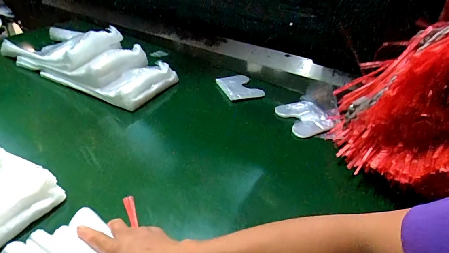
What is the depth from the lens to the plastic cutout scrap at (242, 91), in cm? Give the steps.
Edges: (215, 79), (264, 94)
Actual span across the view ≈ 14.5 cm
Apparent span = √((264 − 215)² + (94 − 79)²) = 51 px
Focal length ≈ 310 px
Depth = focal length × actual span ÷ apparent span = 310 × 14.5 ÷ 51 = 88.1 cm
